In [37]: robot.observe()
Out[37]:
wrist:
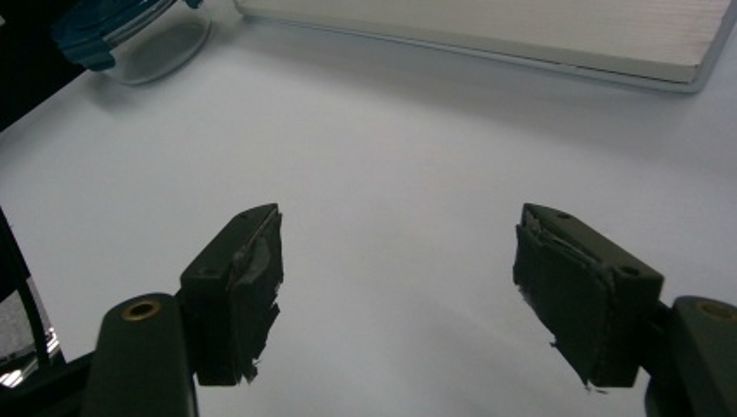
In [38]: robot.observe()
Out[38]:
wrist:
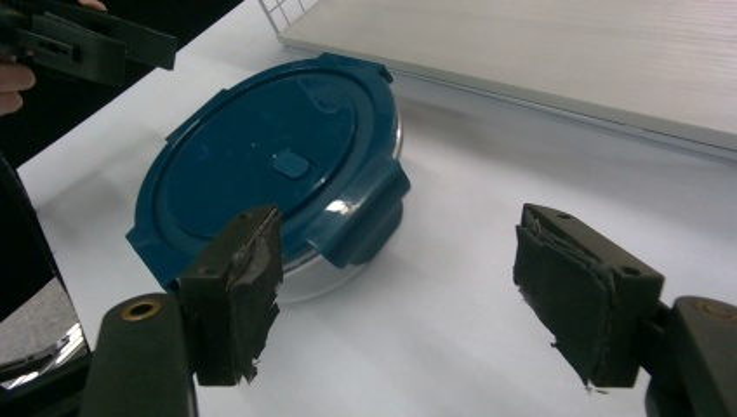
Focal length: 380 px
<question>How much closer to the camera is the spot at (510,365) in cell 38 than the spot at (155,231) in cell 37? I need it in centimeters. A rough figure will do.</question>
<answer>9 cm</answer>
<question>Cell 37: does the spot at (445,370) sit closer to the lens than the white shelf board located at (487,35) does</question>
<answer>yes</answer>
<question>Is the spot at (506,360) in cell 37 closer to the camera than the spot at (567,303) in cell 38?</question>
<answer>no</answer>
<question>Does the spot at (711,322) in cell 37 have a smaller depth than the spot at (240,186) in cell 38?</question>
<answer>yes</answer>
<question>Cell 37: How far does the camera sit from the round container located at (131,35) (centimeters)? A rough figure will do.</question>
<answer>37 cm</answer>
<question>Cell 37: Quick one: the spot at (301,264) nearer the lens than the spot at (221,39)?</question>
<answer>yes</answer>
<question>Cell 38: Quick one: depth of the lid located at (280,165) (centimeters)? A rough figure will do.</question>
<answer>18 cm</answer>
